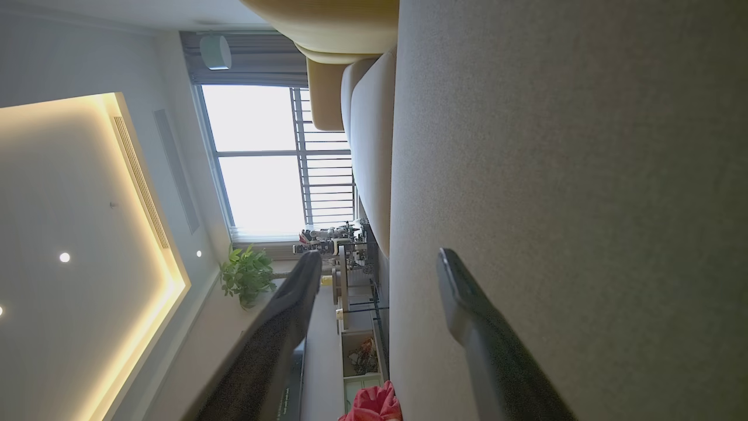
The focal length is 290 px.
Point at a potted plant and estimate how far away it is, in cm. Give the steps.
Pixel: (248, 275)
Endpoints: (229, 295), (266, 256)
Apparent size = √((266 − 229)² + (295 − 256)²) = 54 px
True size ≈ 55.4 cm
Depth = focal length × true size ÷ apparent size = 290 × 55.4 ÷ 54 = 297.5 cm
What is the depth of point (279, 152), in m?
3.281
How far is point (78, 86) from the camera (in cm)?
192.2
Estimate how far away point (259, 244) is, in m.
3.605
